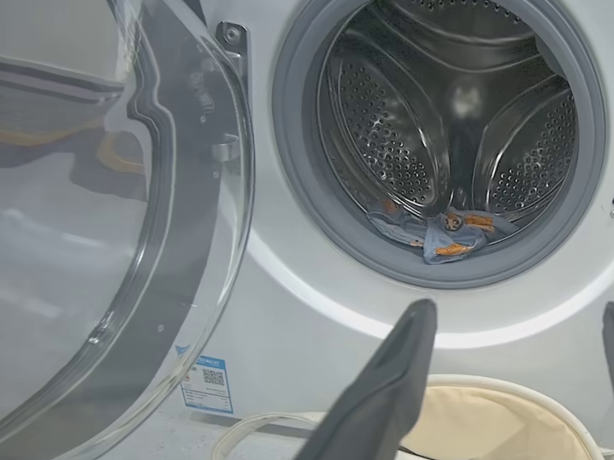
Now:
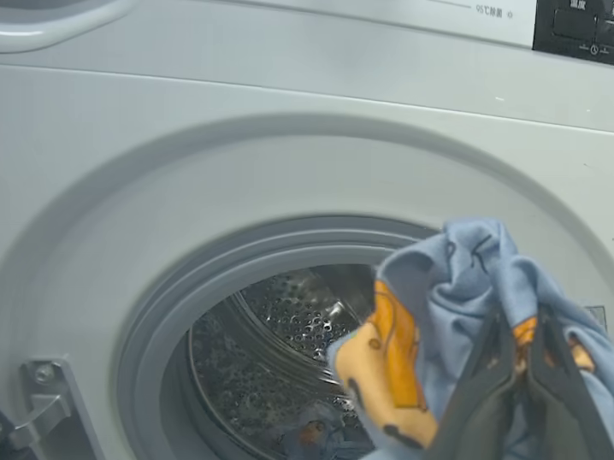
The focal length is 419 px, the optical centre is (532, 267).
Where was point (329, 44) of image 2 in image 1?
out of view
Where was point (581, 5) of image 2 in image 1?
out of view
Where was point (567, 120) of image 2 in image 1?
out of view
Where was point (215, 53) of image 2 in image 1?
out of view
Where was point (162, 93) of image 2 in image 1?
out of view
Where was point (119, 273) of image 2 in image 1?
out of view
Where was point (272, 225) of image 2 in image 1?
out of view
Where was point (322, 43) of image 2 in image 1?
out of view
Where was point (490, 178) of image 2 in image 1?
out of view
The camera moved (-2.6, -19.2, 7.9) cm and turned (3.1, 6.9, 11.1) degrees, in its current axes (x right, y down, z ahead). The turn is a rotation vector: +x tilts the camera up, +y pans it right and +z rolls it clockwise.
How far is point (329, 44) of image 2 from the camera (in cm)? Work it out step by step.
In image 1: out of view, so can't triangulate
Depth by eye ≈ 20.5 cm
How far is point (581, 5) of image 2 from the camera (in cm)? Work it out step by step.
In image 1: out of view, so can't triangulate
Depth by eye ≈ 23.8 cm
